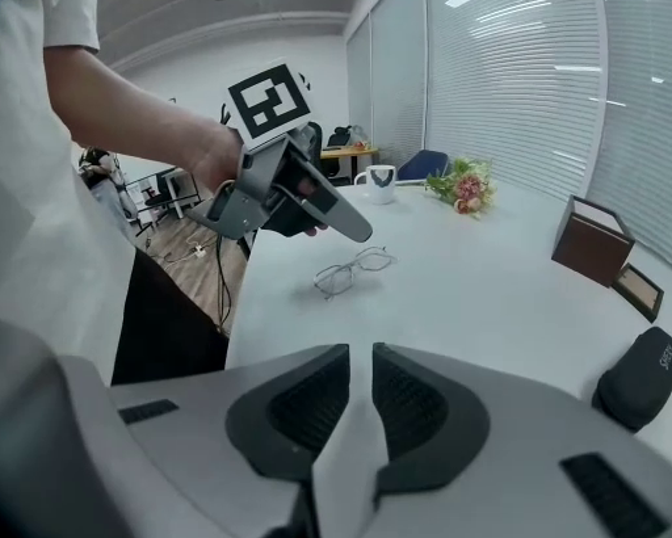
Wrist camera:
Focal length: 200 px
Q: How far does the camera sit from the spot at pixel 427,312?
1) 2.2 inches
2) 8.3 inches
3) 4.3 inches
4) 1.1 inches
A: 2
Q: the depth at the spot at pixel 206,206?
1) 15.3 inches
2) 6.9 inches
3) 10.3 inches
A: 2
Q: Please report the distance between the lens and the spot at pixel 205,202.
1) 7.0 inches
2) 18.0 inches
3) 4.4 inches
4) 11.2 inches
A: 1
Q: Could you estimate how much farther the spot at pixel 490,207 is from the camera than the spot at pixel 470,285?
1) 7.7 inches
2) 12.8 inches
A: 1
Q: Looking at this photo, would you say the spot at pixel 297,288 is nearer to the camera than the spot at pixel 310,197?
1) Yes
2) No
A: 2
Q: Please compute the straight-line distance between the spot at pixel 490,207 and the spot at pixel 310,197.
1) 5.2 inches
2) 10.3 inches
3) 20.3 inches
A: 3
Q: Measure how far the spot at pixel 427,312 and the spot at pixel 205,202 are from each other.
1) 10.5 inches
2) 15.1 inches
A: 1
